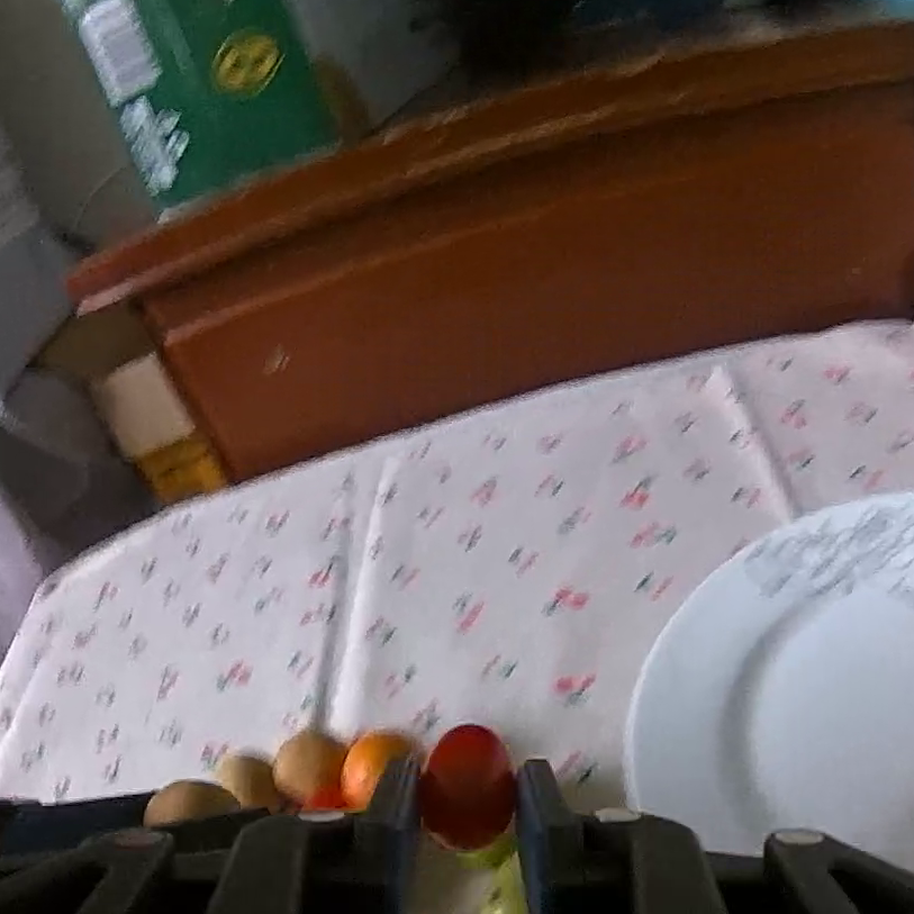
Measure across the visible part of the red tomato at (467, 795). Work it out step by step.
Real size ≈ 2.1 cm
Edges: (467, 725), (467, 849)
Size in pixels = 849 − 725 = 124 px
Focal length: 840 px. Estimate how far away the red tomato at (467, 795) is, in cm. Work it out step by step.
Depth = focal length × real size ÷ size in pixels = 840 × 2.1 ÷ 124 = 14.2 cm
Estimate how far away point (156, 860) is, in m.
0.09
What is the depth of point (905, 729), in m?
0.24
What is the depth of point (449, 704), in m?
0.32
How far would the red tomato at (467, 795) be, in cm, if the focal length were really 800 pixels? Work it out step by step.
Depth = focal length × real size ÷ size in pixels = 800 × 2.1 ÷ 124 = 13.5 cm
